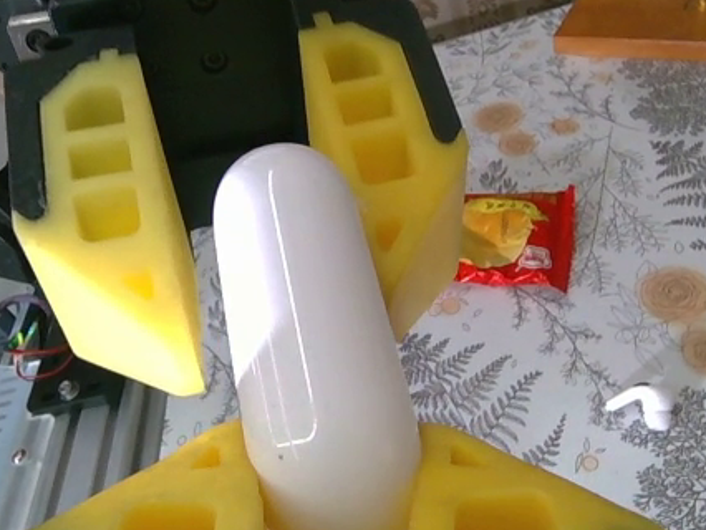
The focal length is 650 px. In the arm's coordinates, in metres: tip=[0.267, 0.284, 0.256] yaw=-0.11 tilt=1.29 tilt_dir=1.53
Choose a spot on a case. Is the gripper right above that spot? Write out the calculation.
Case: pixel (307, 353)
Going straight down, the gripper lands at: (336, 466)
Error right in the image: about 0.003 m
Error up in the image: about 0.002 m
Image right, in the arm's axes = (cos(yaw), sin(yaw)) = (cos(-0.11), sin(-0.11)) = (0.994, -0.110)
Image up, in the arm's axes = (-sin(yaw), cos(yaw)) = (0.110, 0.994)
Move = error right * image right + error up * image up = 0.003 * (0.994, -0.110) + 0.002 * (0.110, 0.994) = (0.003, 0.002) m
New position = tip + move = (0.267, 0.284) + (0.003, 0.002) = (0.270, 0.286) m
Distance to move = sqrt(0.003^2 + 0.002^2) = 0.004 m
Lined up (within 0.02 m)? 0.004 < 0.02, so yes
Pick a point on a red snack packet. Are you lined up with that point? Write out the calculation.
Red snack packet: pixel (514, 240)
Going straight down, the gripper lands at: (336, 466)
Error right in the image: about 0.064 m
Error up in the image: about 0.253 m
Image right, in the arm's axes = (cos(yaw), sin(yaw)) = (cos(-0.11), sin(-0.11)) = (0.994, -0.110)
Image up, in the arm's axes = (-sin(yaw), cos(yaw)) = (0.110, 0.994)
Move = error right * image right + error up * image up = 0.064 * (0.994, -0.110) + 0.253 * (0.110, 0.994) = (0.091, 0.244) m
New position = tip + move = (0.267, 0.284) + (0.091, 0.244) = (0.358, 0.528) m
Distance to move = sqrt(0.091^2 + 0.244^2) = 0.260 m
Lined up (within 0.02 m)? 0.260 >= 0.02, so no
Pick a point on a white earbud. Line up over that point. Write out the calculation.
White earbud: pixel (642, 398)
Going straight down, the gripper lands at: (336, 466)
Error right in the image: about 0.100 m
Error up in the image: about 0.133 m
Image right, in the arm's axes = (cos(yaw), sin(yaw)) = (cos(-0.11), sin(-0.11)) = (0.994, -0.110)
Image up, in the arm's axes = (-sin(yaw), cos(yaw)) = (0.110, 0.994)
Move = error right * image right + error up * image up = 0.100 * (0.994, -0.110) + 0.133 * (0.110, 0.994) = (0.114, 0.121) m
New position = tip + move = (0.267, 0.284) + (0.114, 0.121) = (0.381, 0.405) m
Distance to move = sqrt(0.114^2 + 0.121^2) = 0.166 m
Lined up before moving (within 0.02 m)? 0.166 >= 0.02, so no
